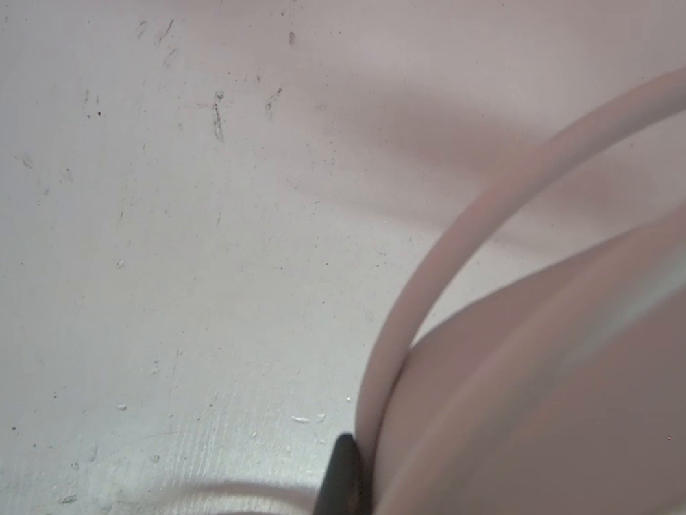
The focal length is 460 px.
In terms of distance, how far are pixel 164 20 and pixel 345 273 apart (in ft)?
0.47

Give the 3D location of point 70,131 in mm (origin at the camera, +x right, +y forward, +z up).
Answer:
(-127, 217, 56)

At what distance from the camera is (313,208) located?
234mm

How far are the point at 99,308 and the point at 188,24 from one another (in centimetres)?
13.4

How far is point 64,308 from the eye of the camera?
22.9cm

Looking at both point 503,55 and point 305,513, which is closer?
point 503,55

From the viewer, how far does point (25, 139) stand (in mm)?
216

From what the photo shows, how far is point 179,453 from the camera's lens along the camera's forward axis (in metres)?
0.24

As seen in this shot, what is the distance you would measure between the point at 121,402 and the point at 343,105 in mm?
174

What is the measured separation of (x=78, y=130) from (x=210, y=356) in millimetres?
118

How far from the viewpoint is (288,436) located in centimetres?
24.9

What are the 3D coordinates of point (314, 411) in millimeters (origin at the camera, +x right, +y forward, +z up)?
(-14, 249, -72)

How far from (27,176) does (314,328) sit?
0.493ft

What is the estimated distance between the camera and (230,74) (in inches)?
8.66

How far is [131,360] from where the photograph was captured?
0.773 ft

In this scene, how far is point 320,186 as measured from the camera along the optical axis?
0.23m

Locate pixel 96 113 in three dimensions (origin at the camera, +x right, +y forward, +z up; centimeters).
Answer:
(-11.5, 21.7, 6.4)

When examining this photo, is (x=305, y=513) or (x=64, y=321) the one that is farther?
(x=305, y=513)

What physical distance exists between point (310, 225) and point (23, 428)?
6.32 inches

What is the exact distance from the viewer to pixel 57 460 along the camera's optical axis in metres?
0.24
